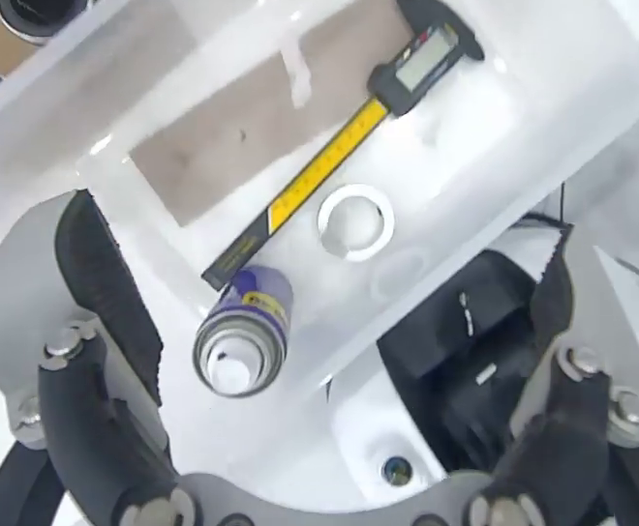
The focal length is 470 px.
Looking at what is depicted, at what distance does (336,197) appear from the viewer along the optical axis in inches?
11.53

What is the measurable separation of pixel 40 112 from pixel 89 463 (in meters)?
0.206

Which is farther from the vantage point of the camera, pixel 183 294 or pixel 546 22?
pixel 183 294

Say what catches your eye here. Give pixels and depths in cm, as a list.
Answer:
- caliper (343,140): 29.0 cm
- can (242,334): 21.8 cm

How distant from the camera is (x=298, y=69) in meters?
0.289

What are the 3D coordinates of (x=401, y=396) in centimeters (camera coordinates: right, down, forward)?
(13.1, 21.2, 75.6)

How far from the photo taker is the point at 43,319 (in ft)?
0.311

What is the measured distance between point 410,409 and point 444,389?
120 millimetres

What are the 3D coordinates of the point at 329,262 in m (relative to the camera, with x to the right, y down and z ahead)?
(0.007, -0.001, 0.313)

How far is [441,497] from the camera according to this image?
0.066m

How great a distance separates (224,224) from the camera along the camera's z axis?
0.306 m

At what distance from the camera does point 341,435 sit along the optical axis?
789 mm

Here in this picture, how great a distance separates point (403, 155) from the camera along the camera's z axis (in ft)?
0.987

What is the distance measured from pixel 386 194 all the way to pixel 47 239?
0.232m

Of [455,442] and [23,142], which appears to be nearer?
[23,142]

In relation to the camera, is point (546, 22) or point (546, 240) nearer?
point (546, 22)

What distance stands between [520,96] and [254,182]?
0.189 m

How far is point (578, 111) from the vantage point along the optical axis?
263 millimetres
